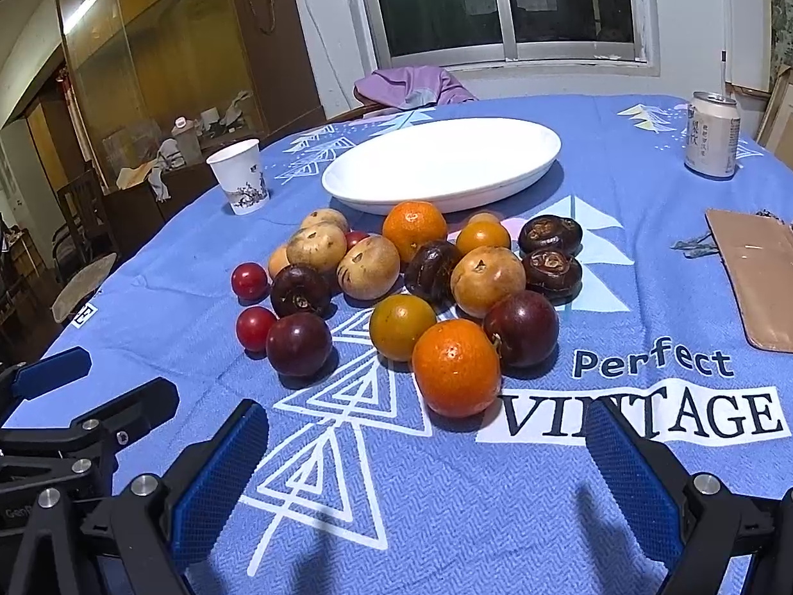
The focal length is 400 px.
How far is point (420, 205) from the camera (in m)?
0.283
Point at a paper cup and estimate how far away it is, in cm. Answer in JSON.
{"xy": [238, 164], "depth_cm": 42.7}
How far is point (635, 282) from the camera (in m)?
0.239
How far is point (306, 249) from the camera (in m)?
0.267
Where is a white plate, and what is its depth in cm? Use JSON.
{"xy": [474, 161], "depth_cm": 44.0}
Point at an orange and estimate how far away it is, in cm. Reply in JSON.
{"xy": [456, 363], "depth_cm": 16.7}
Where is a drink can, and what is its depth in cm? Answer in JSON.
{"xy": [712, 141], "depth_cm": 31.9}
